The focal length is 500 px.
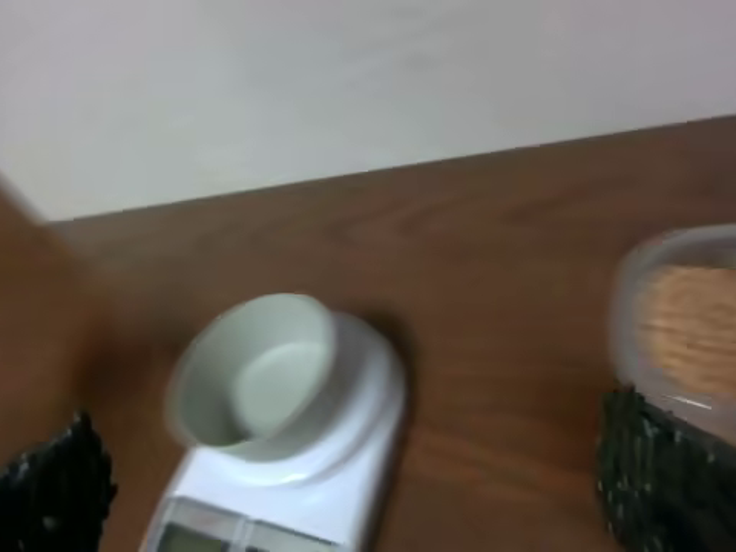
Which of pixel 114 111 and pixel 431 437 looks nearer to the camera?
pixel 431 437

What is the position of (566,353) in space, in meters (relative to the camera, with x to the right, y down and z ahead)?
(0.132, 0.052, 0.339)

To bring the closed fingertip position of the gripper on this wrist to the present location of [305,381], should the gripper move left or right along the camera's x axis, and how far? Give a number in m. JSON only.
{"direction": "left", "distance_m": 0.038}

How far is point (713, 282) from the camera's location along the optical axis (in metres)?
0.274

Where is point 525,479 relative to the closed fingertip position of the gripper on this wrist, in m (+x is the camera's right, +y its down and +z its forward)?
(0.097, 0.083, 0.199)

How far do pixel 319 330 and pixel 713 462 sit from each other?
287 millimetres

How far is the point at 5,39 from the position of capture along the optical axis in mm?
613

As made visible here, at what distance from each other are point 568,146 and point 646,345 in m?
0.292

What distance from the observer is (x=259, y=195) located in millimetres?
663

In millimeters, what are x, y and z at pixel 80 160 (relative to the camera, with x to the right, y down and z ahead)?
(-451, -182, 750)

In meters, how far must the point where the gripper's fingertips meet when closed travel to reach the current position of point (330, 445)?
0.227

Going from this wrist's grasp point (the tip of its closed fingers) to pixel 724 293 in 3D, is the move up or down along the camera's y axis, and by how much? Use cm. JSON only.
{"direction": "up", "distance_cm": 2.5}

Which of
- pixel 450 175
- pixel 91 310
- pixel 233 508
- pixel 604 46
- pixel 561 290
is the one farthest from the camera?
pixel 91 310

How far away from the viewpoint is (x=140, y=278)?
638 mm

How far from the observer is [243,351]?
367mm

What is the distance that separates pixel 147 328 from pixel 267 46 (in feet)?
1.100

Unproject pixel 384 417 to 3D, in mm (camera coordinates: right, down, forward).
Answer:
(10, 91, 321)

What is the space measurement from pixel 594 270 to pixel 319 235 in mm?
279

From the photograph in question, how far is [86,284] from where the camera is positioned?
68.7cm

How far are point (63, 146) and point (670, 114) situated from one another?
2.606 feet

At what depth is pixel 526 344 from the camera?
0.356 meters

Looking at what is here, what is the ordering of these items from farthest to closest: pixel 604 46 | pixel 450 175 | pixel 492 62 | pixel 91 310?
pixel 91 310 > pixel 450 175 > pixel 492 62 > pixel 604 46

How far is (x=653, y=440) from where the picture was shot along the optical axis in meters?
0.079

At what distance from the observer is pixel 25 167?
812 mm

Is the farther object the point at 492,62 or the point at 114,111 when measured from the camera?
the point at 114,111

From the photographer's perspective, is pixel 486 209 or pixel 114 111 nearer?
pixel 486 209

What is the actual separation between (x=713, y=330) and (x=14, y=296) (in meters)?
0.892
